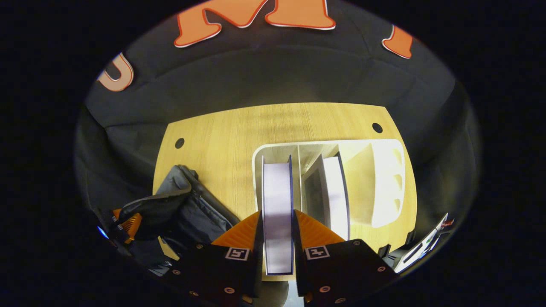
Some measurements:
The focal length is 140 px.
[request] Check whether the distance from the camera to the bookshelf at <386, 179> is below 560 millimetres.
[A] No
[B] Yes
[reply] [B] Yes
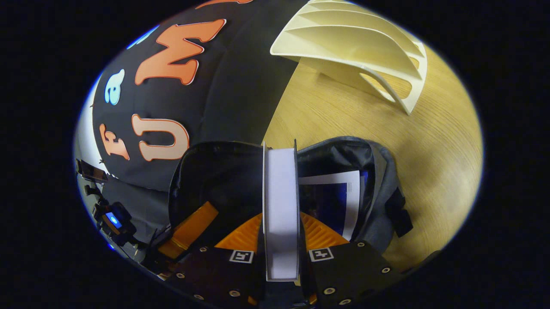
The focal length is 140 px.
[request] Check whether the distance from the camera to the book at <280, 188> is below 200 millimetres.
[A] Yes
[B] No
[reply] [A] Yes
